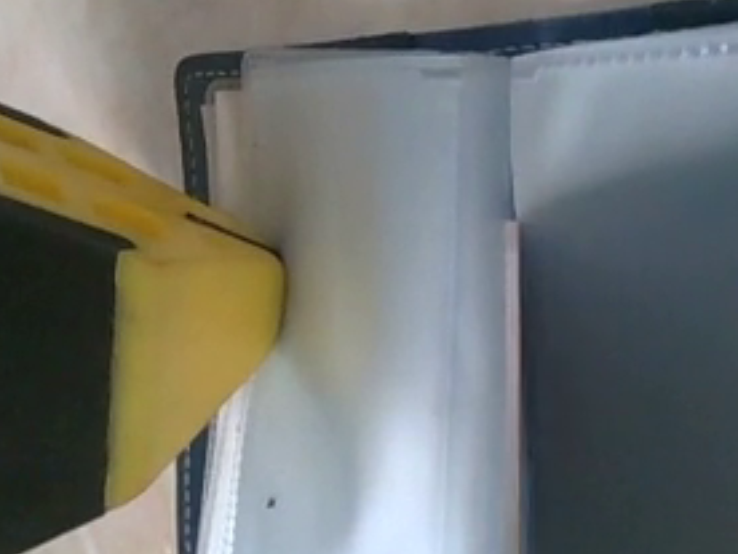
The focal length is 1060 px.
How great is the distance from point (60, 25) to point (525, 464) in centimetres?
15.4

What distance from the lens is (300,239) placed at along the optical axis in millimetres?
151

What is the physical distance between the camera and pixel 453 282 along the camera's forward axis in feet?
0.416

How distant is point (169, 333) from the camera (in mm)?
130

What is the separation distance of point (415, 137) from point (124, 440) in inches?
2.01

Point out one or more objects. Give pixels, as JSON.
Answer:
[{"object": "thin white credit card", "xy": [514, 426]}]

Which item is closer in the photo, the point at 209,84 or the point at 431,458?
the point at 431,458

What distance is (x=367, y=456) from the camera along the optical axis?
0.142 m

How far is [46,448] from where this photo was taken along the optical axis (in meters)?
0.127

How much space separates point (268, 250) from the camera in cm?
15.5

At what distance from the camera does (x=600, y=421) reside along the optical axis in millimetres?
112

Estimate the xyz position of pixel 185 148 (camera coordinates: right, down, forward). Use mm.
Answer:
(-30, -21, 183)

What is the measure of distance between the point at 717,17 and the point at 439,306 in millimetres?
48

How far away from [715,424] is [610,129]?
0.032 meters

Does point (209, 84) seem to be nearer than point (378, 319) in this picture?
No

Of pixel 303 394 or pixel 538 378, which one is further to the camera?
pixel 303 394

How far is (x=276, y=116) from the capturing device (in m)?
0.154

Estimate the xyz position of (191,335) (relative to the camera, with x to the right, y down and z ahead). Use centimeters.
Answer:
(-2.2, 0.7, 13.5)
